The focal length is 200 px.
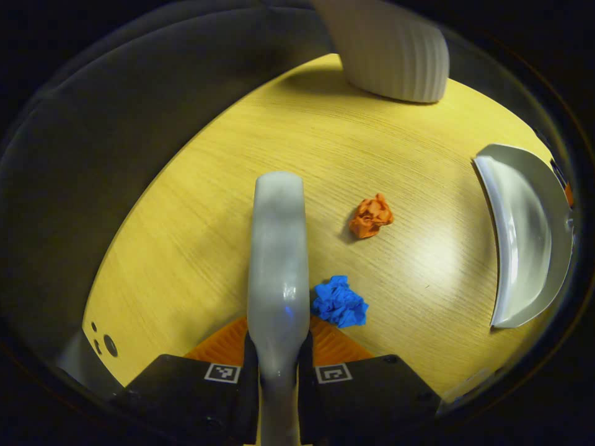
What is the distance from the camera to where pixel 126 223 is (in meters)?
0.244

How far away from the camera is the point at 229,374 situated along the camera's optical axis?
2.28 inches

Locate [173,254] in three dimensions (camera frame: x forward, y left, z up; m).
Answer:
(0.197, 0.144, -0.042)

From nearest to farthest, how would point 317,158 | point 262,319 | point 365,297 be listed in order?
point 262,319 < point 365,297 < point 317,158

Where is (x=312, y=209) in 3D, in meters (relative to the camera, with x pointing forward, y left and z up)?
(0.186, -0.015, 0.015)

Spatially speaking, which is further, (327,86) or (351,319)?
(327,86)

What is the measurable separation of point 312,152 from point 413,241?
15.4 centimetres

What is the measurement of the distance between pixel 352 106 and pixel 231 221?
0.837 ft

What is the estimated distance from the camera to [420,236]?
15.5 cm

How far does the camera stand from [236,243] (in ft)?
0.612

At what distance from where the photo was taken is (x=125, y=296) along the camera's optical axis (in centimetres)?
18.6

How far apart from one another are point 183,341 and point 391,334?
0.673 ft

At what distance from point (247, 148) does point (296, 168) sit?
8.5 centimetres

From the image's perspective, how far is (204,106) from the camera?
256 mm

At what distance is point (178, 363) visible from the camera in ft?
0.185

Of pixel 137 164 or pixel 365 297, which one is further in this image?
pixel 137 164

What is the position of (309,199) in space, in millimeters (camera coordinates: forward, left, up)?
(192, -12, 26)

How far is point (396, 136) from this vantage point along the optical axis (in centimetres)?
20.3

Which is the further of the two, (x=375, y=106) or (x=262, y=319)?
(x=375, y=106)

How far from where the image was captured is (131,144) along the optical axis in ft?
0.616

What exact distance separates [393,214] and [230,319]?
187mm

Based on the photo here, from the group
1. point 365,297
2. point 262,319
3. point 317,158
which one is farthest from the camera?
point 317,158

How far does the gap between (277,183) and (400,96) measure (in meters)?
0.267
